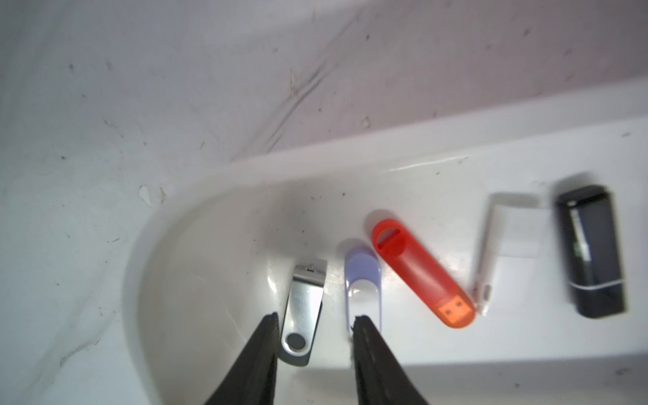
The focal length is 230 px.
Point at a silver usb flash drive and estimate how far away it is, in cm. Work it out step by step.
Location: (303, 308)
Edge pixels: (292, 365), (312, 263)
Apparent size = sqrt((312 - 292)^2 + (365 - 263)^2) = 104 px
Physical size: about 5.6 cm
Distance from the camera = focal length * physical size / apparent size = 230 * 5.6 / 104 = 12.4 cm
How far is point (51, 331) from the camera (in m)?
0.163
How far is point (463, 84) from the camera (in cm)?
9.7
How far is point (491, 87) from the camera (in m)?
0.096
